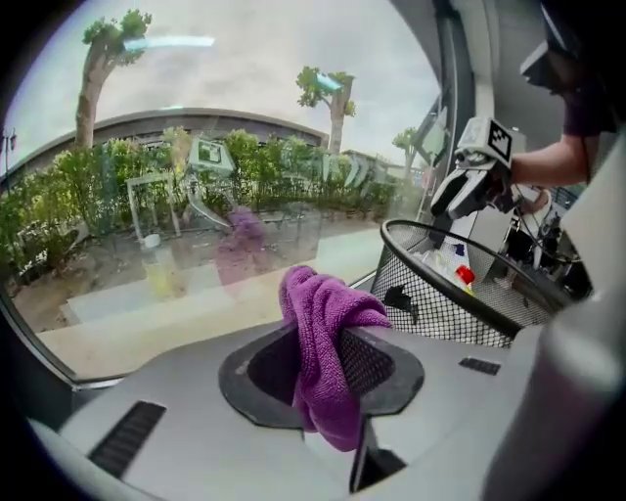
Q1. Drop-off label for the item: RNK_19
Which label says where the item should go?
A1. The item should go to RNK_19.

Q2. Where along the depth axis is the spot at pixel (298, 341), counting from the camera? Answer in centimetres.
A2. By my estimate, the spot at pixel (298, 341) is 9.2 centimetres from the camera.

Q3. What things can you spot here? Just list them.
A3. Purple cloth, gripper, mesh basket, window, trees, bushes, person's arm

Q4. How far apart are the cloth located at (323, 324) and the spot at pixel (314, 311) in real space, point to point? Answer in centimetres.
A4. distance from the cloth located at (323, 324) to the spot at pixel (314, 311) is roughly 1.1 centimetres

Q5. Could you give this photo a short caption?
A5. A gripper holds a purple cloth beside a window and a black mesh basket.

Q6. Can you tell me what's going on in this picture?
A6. A gripper is holding a purple cloth near a big window looking out on greenery, while a person's arm with another gripper device reaches in near a black mesh basket.

